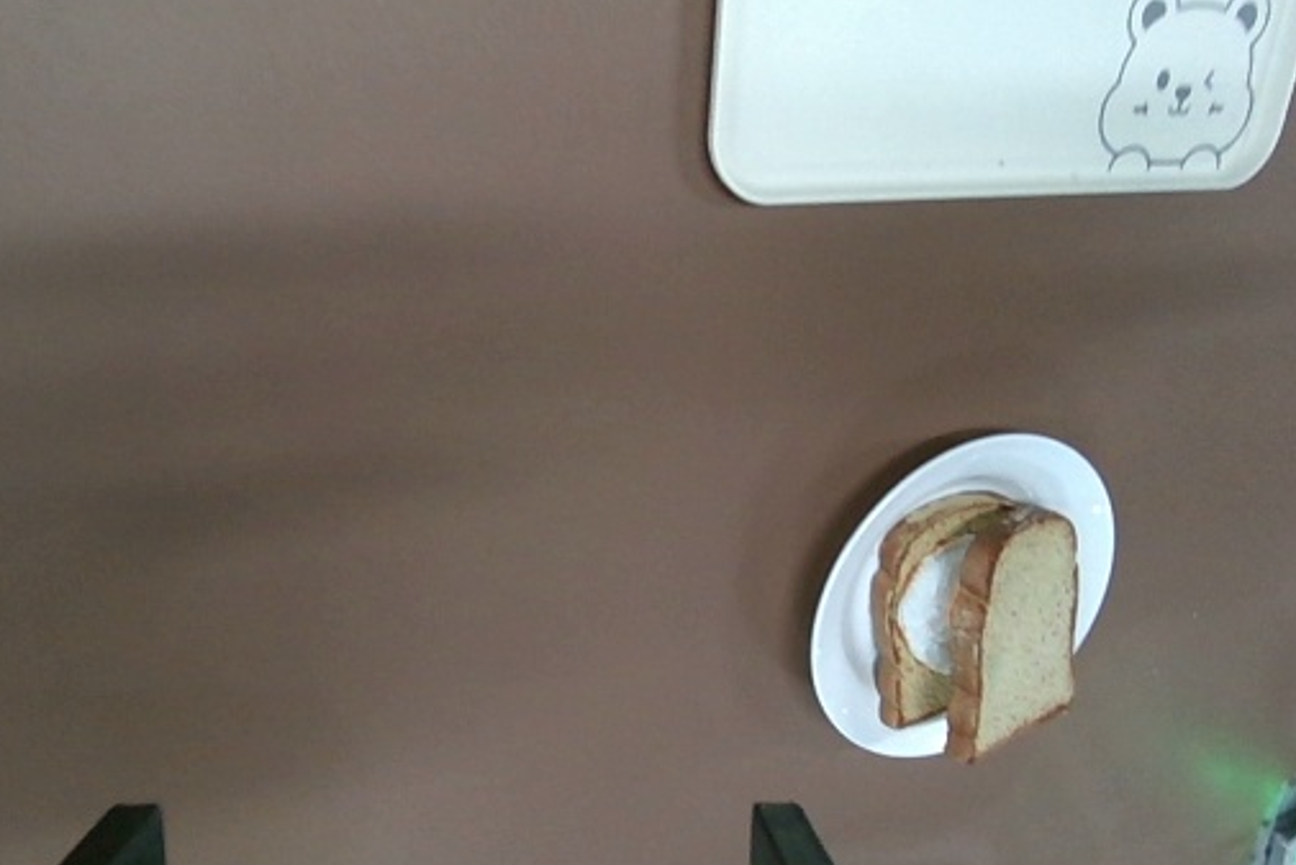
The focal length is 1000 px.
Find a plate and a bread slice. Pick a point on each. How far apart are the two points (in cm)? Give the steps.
Plate: at (1043, 471), depth ≈ 59.4 cm
Bread slice: at (1020, 578), depth ≈ 57.3 cm
Gap across the image ≈ 6.7 cm
Depth gap = 59.4 - 57.3 = 2.1 cm
Distance = √(gap across the image² + depth gap²) = √(6.7² + 2.1²) = 7.0 cm
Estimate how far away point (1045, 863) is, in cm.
79.1
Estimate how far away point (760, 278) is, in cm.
51.4
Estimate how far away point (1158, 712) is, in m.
0.767
